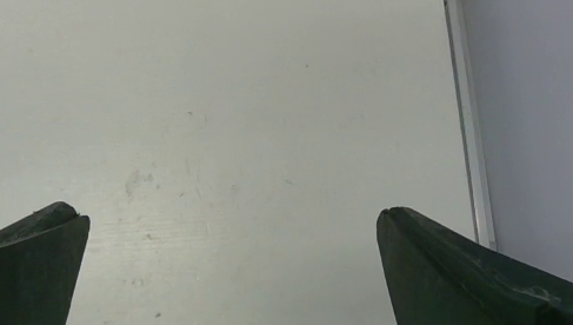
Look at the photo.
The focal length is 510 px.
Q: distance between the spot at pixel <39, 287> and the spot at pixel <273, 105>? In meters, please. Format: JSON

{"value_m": 0.422}

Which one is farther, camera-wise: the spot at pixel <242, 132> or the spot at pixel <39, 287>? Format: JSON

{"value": "spot at pixel <242, 132>"}

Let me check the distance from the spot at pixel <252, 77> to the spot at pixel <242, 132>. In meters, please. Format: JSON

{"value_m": 0.059}

